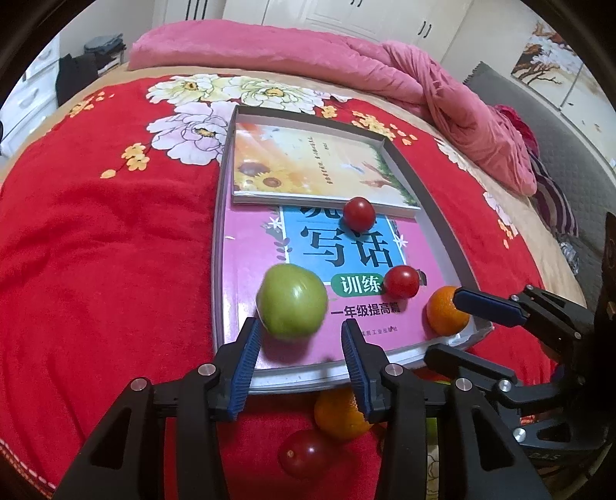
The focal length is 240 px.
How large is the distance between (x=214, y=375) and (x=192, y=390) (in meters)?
0.01

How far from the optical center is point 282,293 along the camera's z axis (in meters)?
0.12

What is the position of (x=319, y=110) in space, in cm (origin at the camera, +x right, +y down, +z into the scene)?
(2.7, -25.5, 33.6)

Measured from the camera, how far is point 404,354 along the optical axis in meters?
0.16

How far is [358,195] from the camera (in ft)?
0.74

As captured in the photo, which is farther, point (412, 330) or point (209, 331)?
point (412, 330)

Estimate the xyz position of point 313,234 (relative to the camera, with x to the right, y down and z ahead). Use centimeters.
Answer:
(0.8, -2.4, 19.5)

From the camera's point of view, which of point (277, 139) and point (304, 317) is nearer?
point (304, 317)

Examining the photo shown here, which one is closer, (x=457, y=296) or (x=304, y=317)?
(x=304, y=317)

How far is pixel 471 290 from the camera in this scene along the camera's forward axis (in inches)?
5.34

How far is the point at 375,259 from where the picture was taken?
7.90 inches

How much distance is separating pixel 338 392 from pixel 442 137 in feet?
2.42

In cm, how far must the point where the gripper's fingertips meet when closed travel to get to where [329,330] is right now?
3.2

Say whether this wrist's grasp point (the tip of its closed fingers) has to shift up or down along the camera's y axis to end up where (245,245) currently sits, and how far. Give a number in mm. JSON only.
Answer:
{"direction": "up", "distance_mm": 48}

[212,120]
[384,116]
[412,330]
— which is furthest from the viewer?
[384,116]

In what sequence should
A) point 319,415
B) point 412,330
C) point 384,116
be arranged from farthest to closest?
point 384,116 → point 412,330 → point 319,415

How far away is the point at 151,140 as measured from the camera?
0.636ft

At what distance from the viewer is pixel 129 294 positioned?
13.0cm

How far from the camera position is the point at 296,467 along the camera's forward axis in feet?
0.31

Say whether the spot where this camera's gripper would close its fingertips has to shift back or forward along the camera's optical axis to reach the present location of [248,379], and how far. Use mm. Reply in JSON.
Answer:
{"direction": "back", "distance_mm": 44}

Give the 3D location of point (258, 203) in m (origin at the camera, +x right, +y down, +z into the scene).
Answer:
(-0.038, -0.050, 0.193)

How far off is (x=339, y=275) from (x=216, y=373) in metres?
0.12

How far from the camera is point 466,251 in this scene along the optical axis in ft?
0.86

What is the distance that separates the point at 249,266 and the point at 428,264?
6.97 inches

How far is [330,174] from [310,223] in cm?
7.2

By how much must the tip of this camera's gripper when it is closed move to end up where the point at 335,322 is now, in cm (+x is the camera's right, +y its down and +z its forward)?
(2.2, 0.6, 2.8)

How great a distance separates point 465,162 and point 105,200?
652 mm
